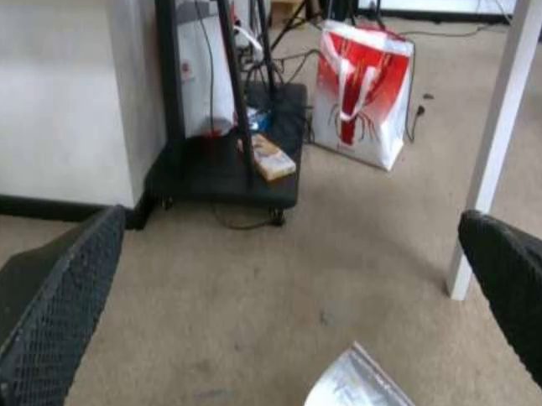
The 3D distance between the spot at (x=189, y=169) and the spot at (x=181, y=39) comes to 27 centimetres.
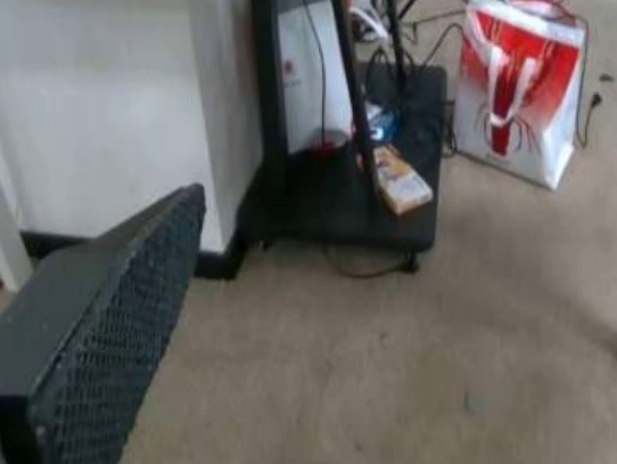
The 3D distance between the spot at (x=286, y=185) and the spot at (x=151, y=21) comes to 38 centimetres.
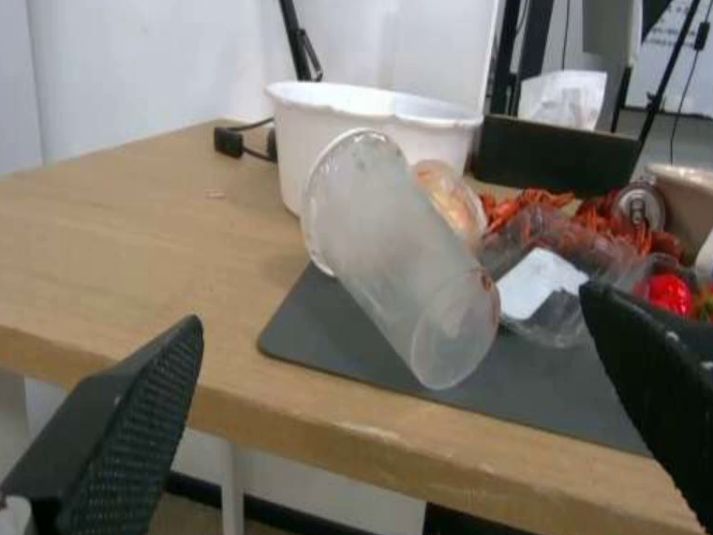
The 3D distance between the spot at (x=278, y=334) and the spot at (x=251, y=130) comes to 58 centimetres.
